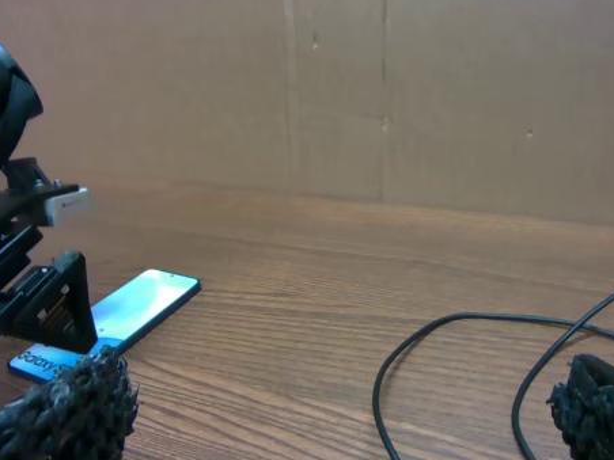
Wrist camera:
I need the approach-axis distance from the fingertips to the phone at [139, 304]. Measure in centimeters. 27.6 cm
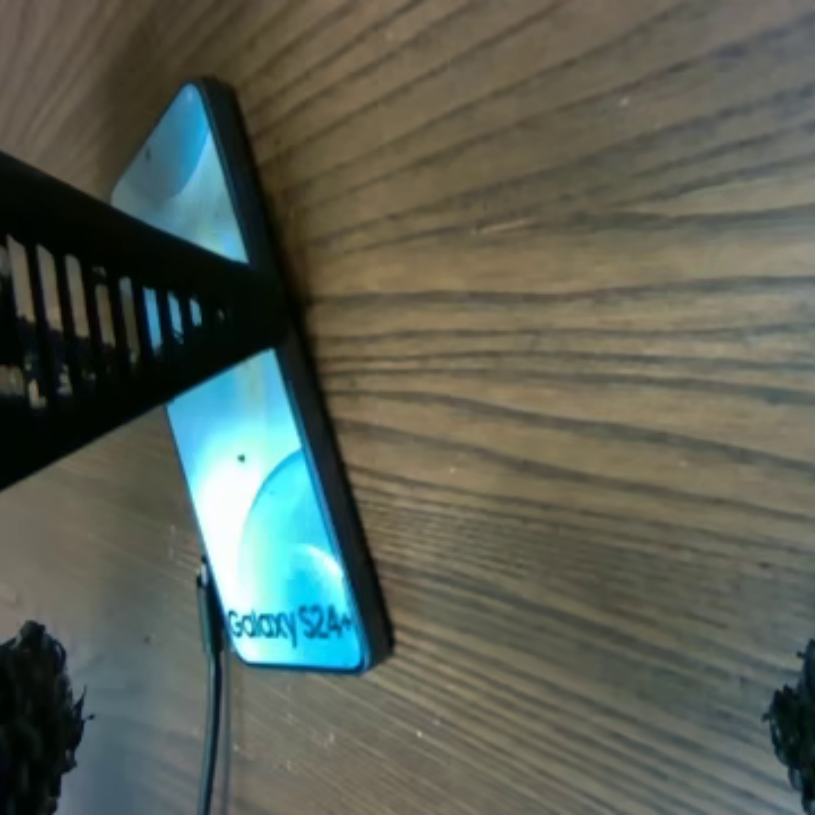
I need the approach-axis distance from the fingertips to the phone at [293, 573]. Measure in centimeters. 8.6 cm
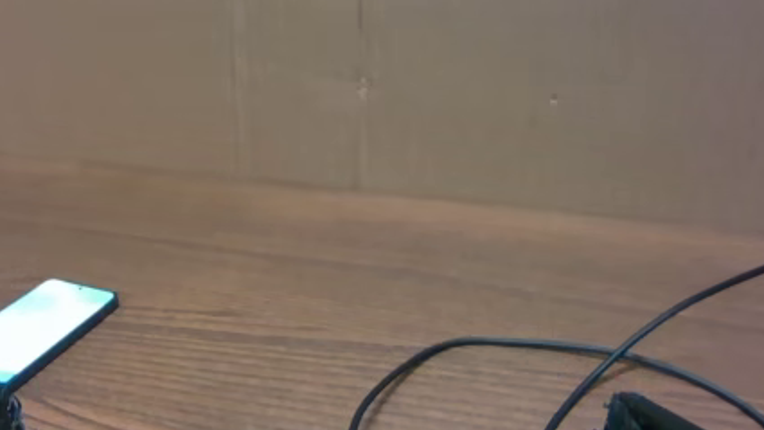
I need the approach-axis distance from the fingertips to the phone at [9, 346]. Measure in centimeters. 25.3 cm
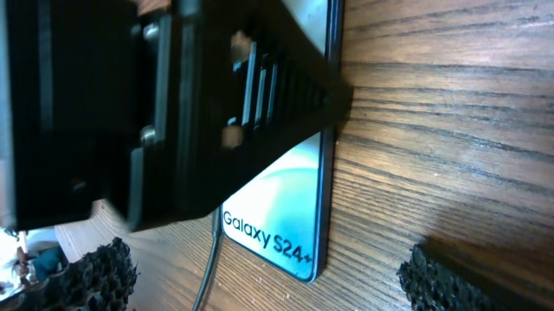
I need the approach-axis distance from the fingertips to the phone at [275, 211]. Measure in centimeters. 5.3 cm
